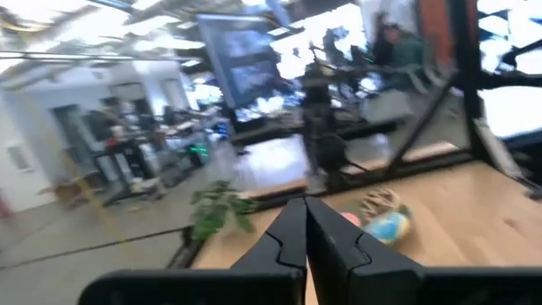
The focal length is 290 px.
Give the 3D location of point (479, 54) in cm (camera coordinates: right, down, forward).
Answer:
(45.5, -21.4, 61.4)

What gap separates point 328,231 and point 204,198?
2.197ft

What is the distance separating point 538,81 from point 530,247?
0.489 meters

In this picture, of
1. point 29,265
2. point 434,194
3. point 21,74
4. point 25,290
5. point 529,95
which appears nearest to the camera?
point 434,194

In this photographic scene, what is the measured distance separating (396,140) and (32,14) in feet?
14.673

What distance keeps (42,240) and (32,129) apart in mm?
1490

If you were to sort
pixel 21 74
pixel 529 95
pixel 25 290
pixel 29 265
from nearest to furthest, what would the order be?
pixel 529 95
pixel 25 290
pixel 29 265
pixel 21 74

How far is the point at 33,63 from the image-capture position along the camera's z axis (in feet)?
12.171

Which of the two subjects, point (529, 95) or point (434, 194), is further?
point (529, 95)

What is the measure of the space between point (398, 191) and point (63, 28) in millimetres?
4557

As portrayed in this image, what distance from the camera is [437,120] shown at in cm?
76.8

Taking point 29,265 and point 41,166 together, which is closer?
point 29,265

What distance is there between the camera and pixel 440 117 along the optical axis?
0.763 meters

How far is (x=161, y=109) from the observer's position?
13.676ft

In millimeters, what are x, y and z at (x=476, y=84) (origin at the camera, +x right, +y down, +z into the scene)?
(458, -151, 626)

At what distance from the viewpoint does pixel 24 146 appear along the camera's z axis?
386.0cm

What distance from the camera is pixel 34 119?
151.34 inches

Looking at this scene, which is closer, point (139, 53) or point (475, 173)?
point (475, 173)

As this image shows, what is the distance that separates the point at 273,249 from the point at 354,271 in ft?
0.061

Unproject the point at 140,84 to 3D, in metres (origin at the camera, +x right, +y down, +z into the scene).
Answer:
(-1.844, -0.962, 4.070)

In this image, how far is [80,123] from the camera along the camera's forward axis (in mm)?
3972

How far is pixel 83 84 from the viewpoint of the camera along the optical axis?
3.916m

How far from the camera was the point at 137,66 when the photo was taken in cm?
404.1
